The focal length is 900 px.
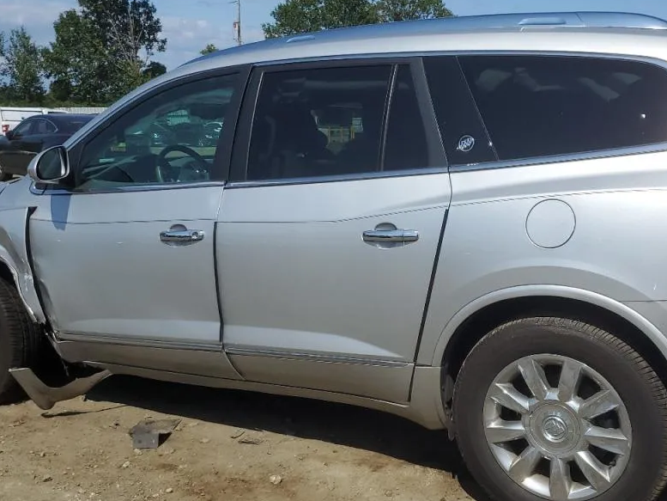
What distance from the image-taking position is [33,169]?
449 cm

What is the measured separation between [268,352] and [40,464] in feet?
3.98

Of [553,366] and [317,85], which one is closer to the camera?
[553,366]

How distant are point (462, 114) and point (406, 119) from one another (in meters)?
0.25

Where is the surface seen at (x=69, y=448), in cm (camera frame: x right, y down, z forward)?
(-126, 95, 442)

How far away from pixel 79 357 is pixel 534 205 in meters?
2.55

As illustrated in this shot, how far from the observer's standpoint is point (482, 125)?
346 cm

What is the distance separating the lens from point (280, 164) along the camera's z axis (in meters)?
3.97

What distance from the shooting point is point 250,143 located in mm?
4057

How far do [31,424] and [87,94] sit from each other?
245 feet

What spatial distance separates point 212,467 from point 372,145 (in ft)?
5.37

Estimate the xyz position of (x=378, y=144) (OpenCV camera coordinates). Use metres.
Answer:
(0.18, -0.43, 3.71)

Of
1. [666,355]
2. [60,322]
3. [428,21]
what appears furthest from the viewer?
[60,322]

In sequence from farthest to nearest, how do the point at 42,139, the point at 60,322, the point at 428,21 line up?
the point at 42,139, the point at 60,322, the point at 428,21

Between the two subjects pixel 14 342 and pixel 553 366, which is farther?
pixel 14 342

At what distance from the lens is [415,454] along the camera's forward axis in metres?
4.21

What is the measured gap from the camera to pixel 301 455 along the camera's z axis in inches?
167

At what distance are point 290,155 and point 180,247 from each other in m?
0.65

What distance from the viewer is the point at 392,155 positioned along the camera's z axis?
144 inches

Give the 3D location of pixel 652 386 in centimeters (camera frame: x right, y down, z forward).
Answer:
(111, 47, 304)

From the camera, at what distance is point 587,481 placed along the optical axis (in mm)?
3256

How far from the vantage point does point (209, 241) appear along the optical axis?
157 inches
